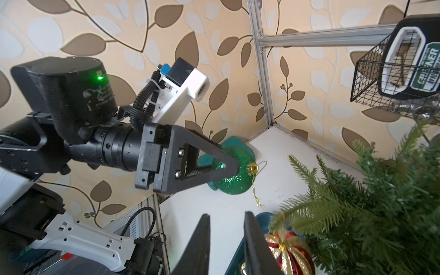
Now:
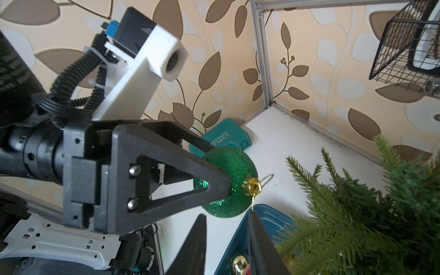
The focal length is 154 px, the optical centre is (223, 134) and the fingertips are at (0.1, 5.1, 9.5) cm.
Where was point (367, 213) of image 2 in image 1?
[349, 195]
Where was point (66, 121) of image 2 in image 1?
[141, 122]
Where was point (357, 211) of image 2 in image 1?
[341, 193]
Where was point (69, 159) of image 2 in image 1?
[144, 143]
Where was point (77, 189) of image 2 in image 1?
[147, 161]
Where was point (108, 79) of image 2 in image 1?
[159, 99]
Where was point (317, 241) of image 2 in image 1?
[311, 209]
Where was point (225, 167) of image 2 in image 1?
[235, 156]
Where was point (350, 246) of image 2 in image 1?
[336, 213]
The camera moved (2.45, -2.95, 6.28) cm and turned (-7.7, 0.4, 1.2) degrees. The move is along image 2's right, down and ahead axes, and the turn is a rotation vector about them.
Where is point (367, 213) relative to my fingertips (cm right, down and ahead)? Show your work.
Same point in image 1: (349, 195)
Lens distortion: small
With the camera's turn undone = (349, 195) rotated by (7.7, -0.4, -1.2) degrees = (343, 169)
Parallax in y = 169 - 213 = -44 px
Pixels from centre = 169 - 134 = 35 px
Depth = (focal length × move down - pixels from centre × move ahead) / parallax = (154 × (-2.95) - 35 × 6.28) / (-44) = (-454.3 - 219.8) / (-44) = -674.1 / (-44) = 15.3 cm
Right of the camera ≈ 14.3 cm
Down from the camera ≈ 7.3 cm
From the fingertips = (right, down, depth) - fingertips = (14.3, 7.3, 15.3) - (0.1, 5.1, 9.5) = (14.2, 2.2, 5.8) cm
Between the fingers? no
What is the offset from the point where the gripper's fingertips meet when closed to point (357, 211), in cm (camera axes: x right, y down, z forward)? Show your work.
Same point in image 1: (341, 193)
Lens distortion: small
With the camera's turn undone = (341, 193) rotated by (7.7, -0.4, -1.2) degrees = (336, 168)
Parallax in y = 168 - 211 = -43 px
Pixels from centre = 168 - 134 = 34 px
Depth = (focal length × move down - pixels from centre × move ahead) / parallax = (154 × (-2.95) - 34 × 6.28) / (-43) = (-454.3 - 213.52) / (-43) = -667.82 / (-43) = 15.5 cm
Right of the camera ≈ 13.5 cm
Down from the camera ≈ 7.2 cm
From the fingertips = (right, down, depth) - fingertips = (13.5, 7.2, 15.5) - (0.1, 5.1, 9.5) = (13.4, 2.1, 6.0) cm
Between the fingers? no
